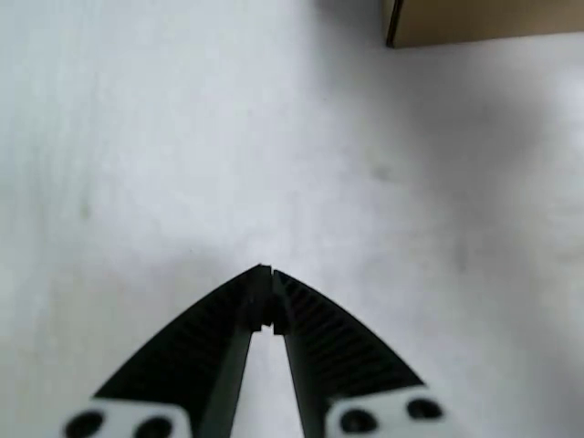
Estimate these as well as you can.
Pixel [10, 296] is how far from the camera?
16.2 cm.
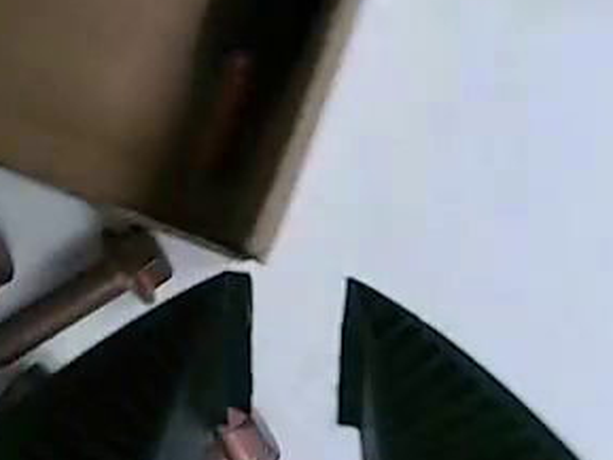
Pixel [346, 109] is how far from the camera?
23.8 cm.
